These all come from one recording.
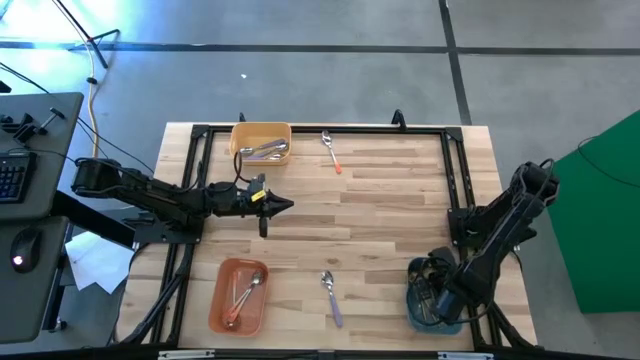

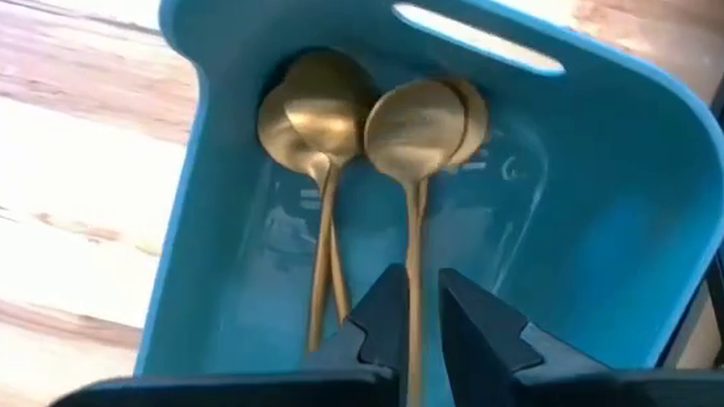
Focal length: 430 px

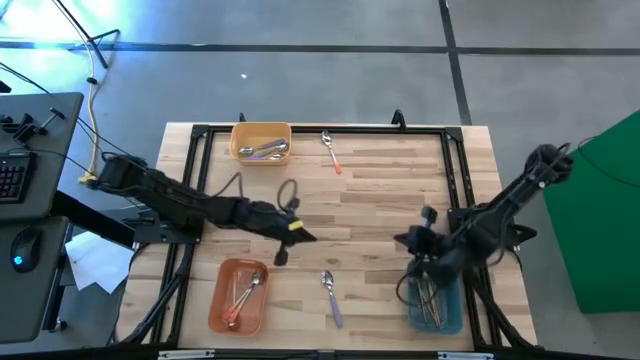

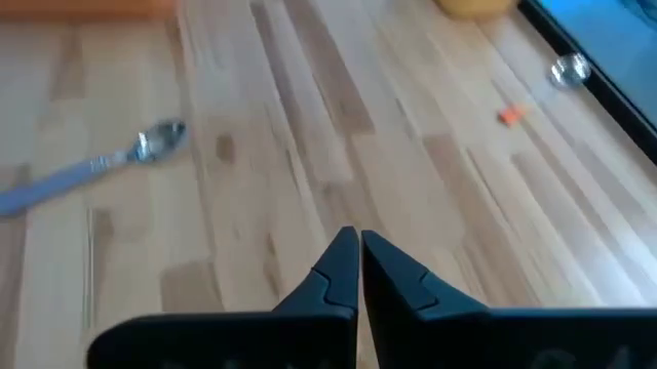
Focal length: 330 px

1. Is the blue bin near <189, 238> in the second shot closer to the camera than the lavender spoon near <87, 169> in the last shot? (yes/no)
Yes.
